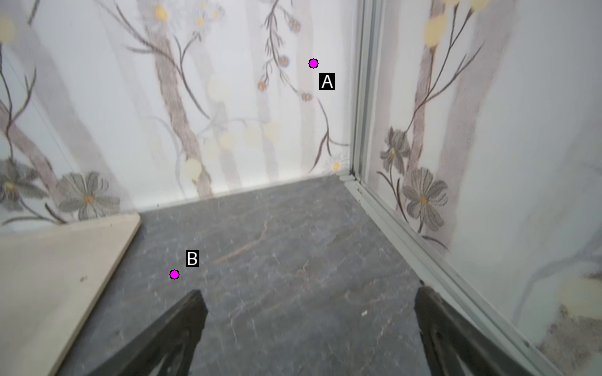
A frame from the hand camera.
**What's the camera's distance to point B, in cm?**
30.2 centimeters

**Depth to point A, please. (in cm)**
45.7 centimeters

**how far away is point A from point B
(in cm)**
44.2 centimeters

